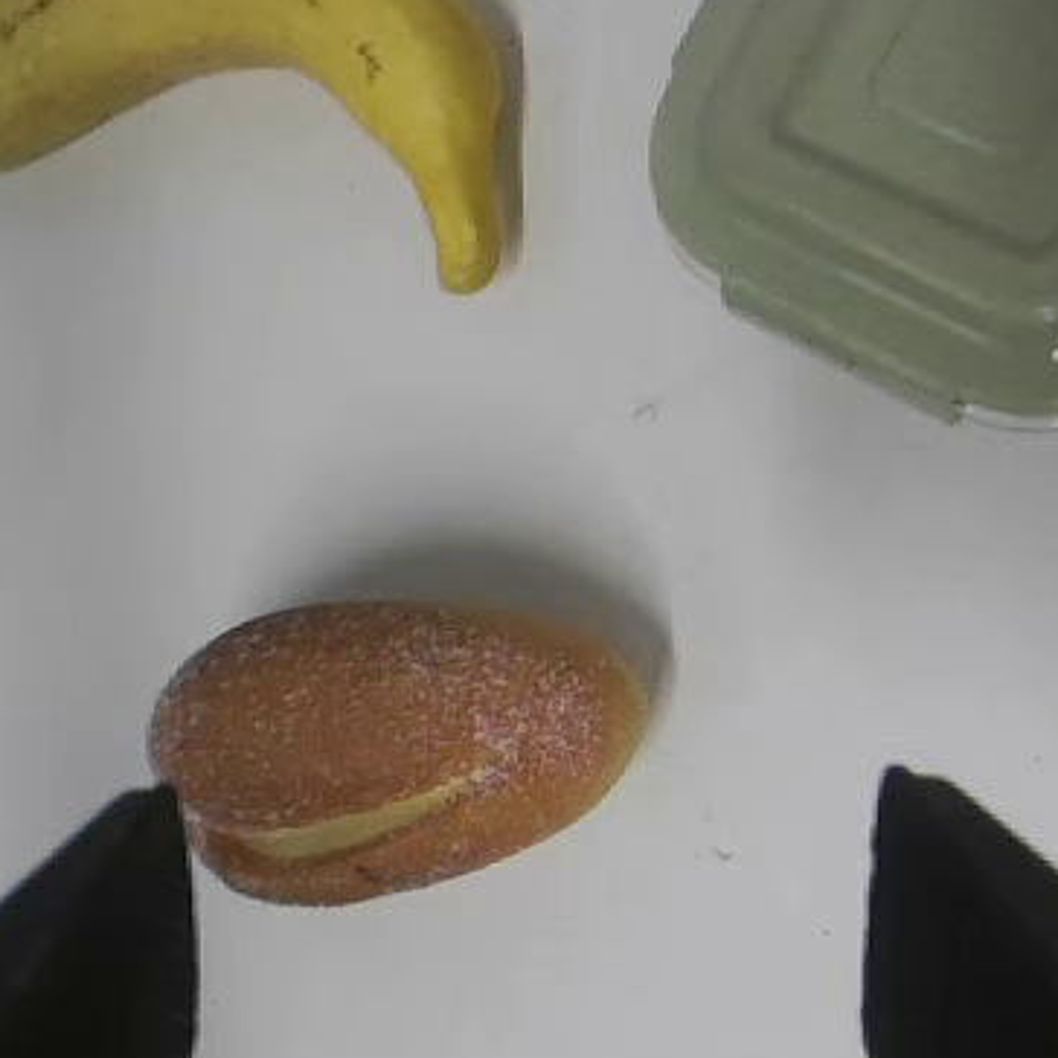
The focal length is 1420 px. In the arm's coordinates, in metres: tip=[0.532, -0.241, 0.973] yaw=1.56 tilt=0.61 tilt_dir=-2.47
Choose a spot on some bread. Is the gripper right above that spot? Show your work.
Bread: pixel (393, 745)
Where the gripper would land: (873, 731)
Gap right in the image: about -0.083 m
Gap up in the image: about -0.001 m
Image right, in the arm's axes = (cos(yaw), sin(yaw)) = (cos(1.56), sin(1.56)) = (0.011, 1.000)
Image up, in the arm's axes = (-sin(yaw), cos(yaw)) = (-1.000, 0.011)
Move = gap right * image right + gap up * image up = -0.083 * (0.011, 1.000) + (-0.001) * (-1.000, 0.011) = (0.000, -0.083) m
Target = tip + move = (0.532, -0.241) + (0.000, -0.083) = (0.532, -0.324) m
Length of the move = sqrt(0.000^2 + (-0.083)^2) = 0.083 m
Lined up (within 0.02 m)? 0.083 >= 0.02, so no
